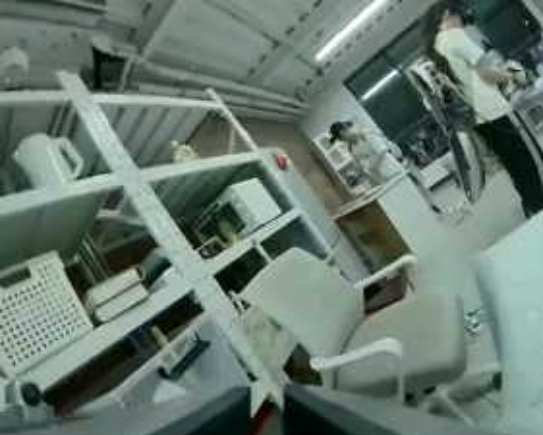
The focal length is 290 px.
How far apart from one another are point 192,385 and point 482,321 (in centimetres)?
141.3

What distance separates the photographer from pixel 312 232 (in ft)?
5.879

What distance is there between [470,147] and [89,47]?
228.4 centimetres

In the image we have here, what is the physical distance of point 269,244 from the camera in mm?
1789

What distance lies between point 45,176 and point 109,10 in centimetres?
165.3

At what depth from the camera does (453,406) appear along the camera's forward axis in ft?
2.592

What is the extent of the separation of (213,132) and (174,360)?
2.751 metres

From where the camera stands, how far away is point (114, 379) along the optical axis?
91.6 cm

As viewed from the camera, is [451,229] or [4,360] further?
[451,229]

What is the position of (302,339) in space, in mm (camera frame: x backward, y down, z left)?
(-868, 385, -100)

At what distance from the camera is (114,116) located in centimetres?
123.8

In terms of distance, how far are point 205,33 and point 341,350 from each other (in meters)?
2.899

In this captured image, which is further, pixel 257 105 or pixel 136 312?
pixel 257 105

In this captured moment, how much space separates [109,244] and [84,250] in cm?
15.1

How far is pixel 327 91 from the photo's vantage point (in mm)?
4759

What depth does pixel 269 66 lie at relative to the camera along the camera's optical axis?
11.733 ft

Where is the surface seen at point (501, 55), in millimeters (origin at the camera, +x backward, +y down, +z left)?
(-3738, -2698, -3715)

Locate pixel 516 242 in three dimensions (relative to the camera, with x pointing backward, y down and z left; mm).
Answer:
(-489, 42, -498)

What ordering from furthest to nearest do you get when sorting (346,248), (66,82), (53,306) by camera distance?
1. (346,248)
2. (66,82)
3. (53,306)

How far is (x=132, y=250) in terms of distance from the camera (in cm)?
152.8

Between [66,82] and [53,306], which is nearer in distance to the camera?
[53,306]

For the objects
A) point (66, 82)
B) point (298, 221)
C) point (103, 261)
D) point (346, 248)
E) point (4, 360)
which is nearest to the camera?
point (4, 360)

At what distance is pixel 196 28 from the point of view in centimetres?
240.4
